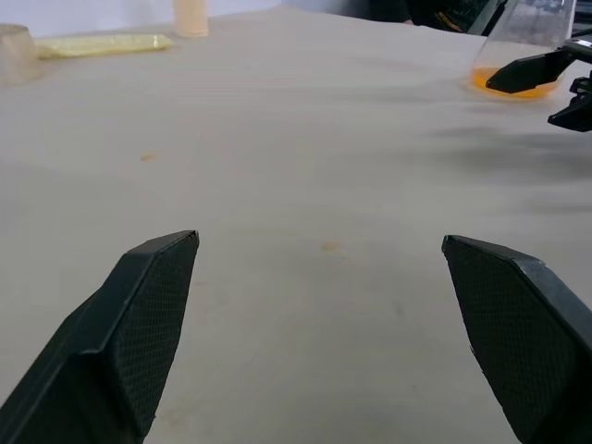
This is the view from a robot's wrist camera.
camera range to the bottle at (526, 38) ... 353 mm
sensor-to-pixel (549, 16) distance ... 341 mm
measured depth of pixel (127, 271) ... 70 mm
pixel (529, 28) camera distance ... 350 mm
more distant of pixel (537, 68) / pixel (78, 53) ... pixel (78, 53)
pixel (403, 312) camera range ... 142 mm
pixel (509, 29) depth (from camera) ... 363 mm
